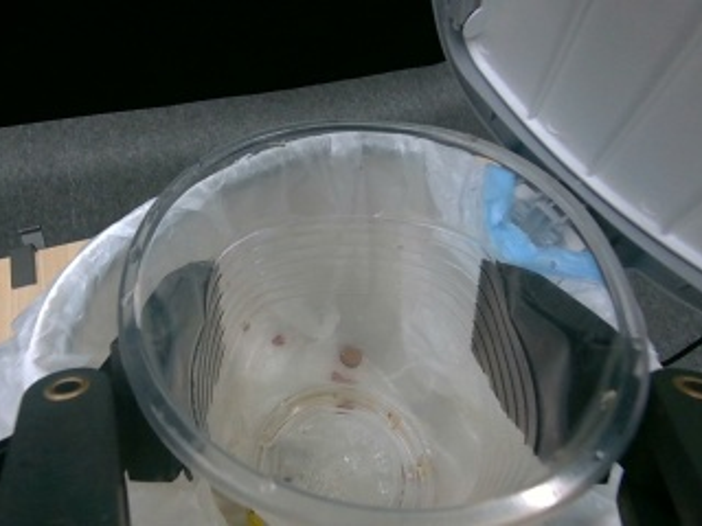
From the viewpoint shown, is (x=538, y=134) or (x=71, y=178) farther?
(x=71, y=178)

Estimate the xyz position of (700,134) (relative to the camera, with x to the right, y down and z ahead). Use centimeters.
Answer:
(10.1, -3.7, 14.8)

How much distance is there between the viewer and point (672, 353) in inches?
47.51

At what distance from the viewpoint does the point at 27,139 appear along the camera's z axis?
127.9cm

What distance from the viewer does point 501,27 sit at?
0.186m

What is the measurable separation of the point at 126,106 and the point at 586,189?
4.196 feet

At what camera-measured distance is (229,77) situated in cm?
120.9

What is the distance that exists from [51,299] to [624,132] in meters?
0.205

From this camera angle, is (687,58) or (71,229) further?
(71,229)

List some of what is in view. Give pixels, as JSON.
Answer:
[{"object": "clear plastic cup", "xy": [380, 329]}]

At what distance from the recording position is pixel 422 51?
1308 millimetres

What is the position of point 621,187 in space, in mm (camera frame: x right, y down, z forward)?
(95, -27, 178)

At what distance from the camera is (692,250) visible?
168 millimetres

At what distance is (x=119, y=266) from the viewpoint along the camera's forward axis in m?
0.180

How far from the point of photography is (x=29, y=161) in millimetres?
1246

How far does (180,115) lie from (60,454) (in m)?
1.430

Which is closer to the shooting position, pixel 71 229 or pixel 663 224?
pixel 663 224

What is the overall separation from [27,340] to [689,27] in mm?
221
